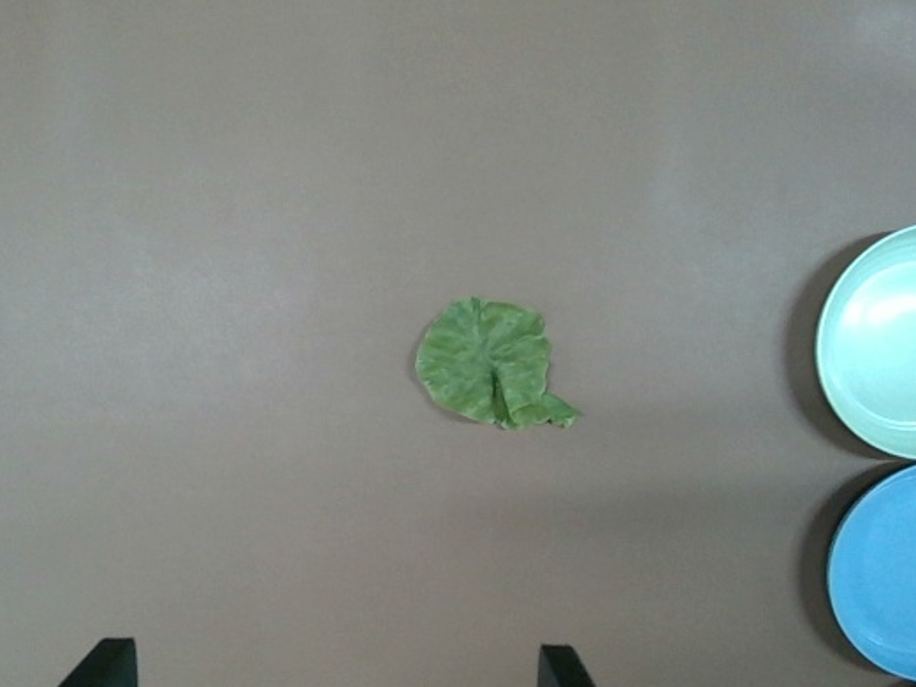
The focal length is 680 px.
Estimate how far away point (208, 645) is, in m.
0.63
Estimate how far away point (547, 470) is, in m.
0.61
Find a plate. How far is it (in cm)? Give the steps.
Position in the image: (878, 325)
Edges: (877, 243), (877, 447)
Size in pixels = 447 - 243 = 204 px
Real size ≈ 17.3 cm
Depth = focal length · real size / size in pixels = 680 · 17.3 / 204 = 57.7 cm
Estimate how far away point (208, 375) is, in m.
0.61
